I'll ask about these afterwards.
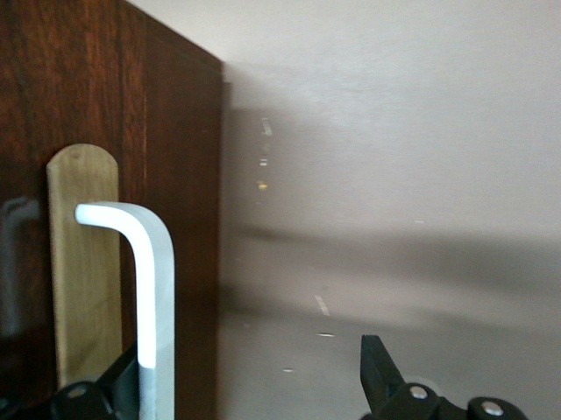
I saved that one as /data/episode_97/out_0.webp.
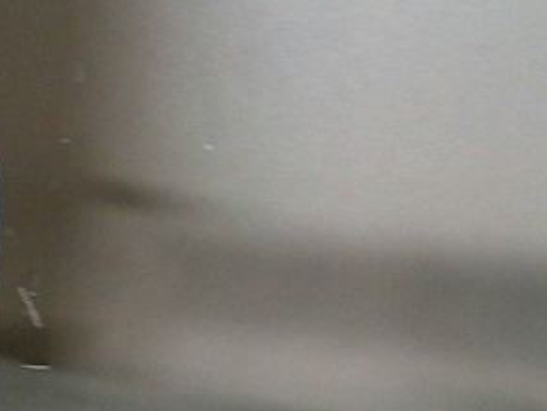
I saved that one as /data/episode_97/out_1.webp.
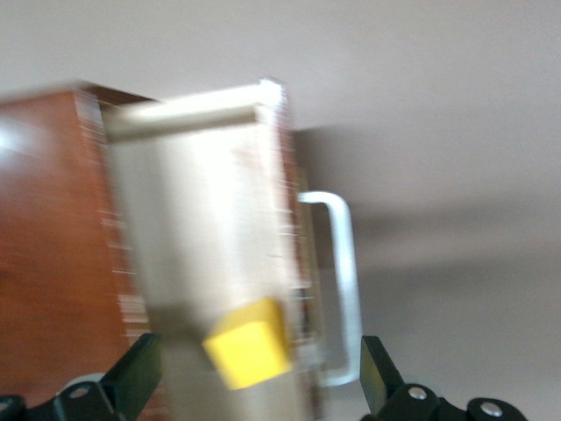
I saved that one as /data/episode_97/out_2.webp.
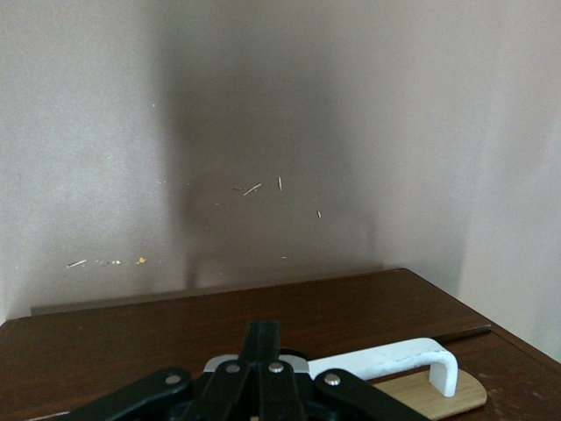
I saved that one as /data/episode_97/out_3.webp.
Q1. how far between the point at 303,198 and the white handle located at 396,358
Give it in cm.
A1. Approximately 16.1 cm.

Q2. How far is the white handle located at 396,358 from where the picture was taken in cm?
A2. The depth is 16.2 cm.

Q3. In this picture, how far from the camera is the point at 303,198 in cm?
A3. The point at 303,198 sits about 29.5 cm away.

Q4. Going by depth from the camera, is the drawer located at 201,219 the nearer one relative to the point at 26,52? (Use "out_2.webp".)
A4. Yes

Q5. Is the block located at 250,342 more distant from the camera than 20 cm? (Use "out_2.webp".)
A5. Yes

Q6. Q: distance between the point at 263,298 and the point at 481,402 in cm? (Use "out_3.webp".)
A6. approx 16.0 cm

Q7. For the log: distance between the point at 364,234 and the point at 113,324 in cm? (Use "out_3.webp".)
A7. ~22.2 cm

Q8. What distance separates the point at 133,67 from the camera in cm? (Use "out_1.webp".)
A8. 26.4 cm from the camera.

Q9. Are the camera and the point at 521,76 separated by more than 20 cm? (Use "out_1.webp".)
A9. Yes

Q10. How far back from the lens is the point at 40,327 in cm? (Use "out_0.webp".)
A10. Approximately 12.6 cm.

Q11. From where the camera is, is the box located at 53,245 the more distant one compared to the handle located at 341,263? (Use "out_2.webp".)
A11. No

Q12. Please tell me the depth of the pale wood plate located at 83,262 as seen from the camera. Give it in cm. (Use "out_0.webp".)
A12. The pale wood plate located at 83,262 sits about 13.6 cm away.

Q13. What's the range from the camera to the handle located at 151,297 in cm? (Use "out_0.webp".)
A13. 11.8 cm.

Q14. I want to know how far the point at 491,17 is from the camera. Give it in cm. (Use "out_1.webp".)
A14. 25.3 cm, roughly.

